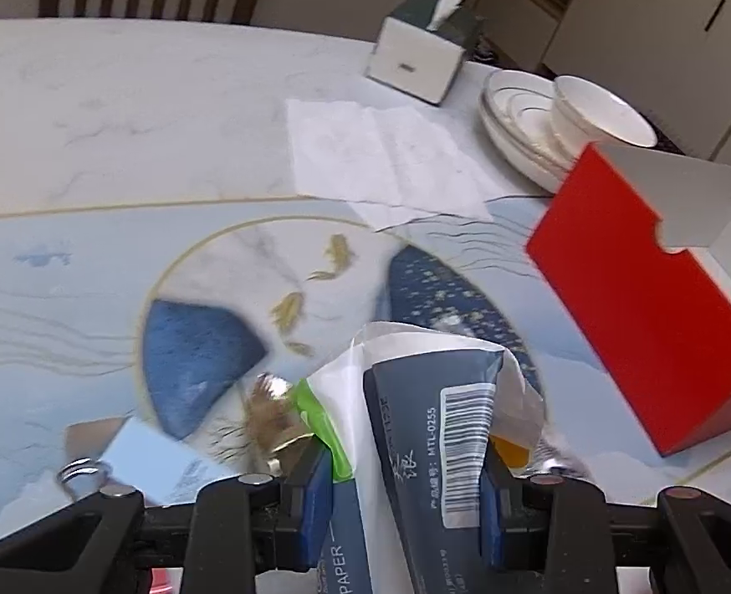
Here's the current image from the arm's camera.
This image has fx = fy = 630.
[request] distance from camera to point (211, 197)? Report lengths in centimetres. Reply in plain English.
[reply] It's 42.2 centimetres away.
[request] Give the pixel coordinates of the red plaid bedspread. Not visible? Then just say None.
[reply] None
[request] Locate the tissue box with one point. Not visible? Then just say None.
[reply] (424, 52)
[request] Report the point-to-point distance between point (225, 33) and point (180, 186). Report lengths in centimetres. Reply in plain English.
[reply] approx 27.4 centimetres
